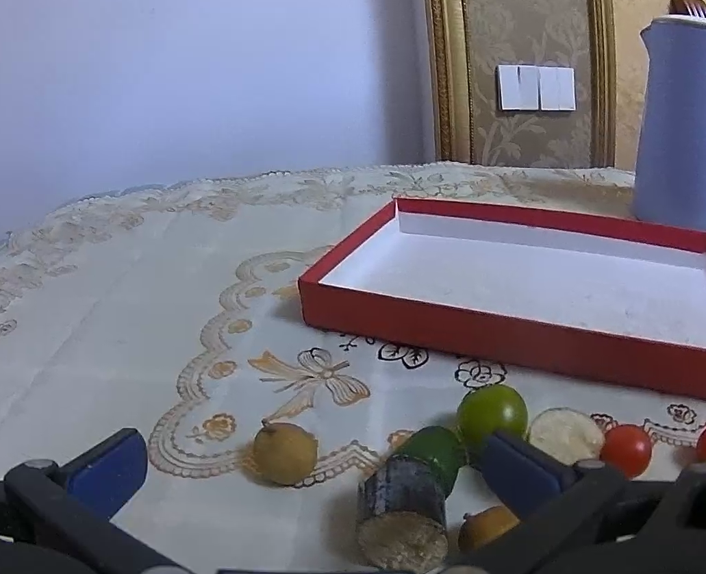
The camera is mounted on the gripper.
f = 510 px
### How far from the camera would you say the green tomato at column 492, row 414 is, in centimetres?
It's about 21.5 cm away.

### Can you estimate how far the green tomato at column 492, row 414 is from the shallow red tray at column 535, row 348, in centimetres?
Close to 7.2 cm.

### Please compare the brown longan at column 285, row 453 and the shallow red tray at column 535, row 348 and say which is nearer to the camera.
Pretty sure it's the brown longan.

